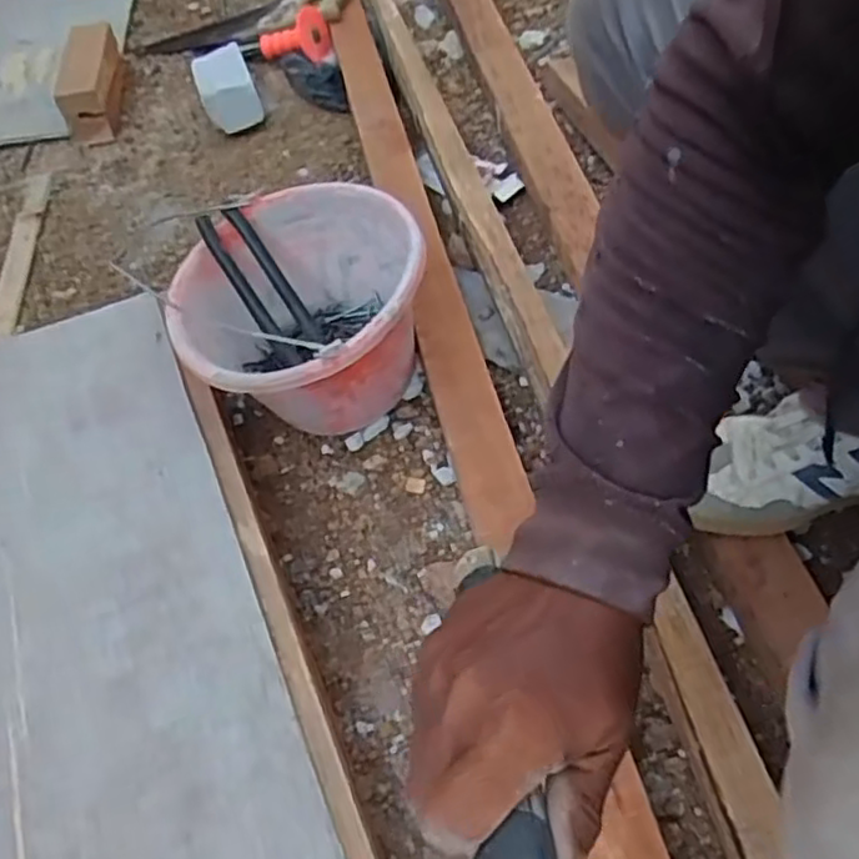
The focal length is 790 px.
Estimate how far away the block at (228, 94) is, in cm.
110.4
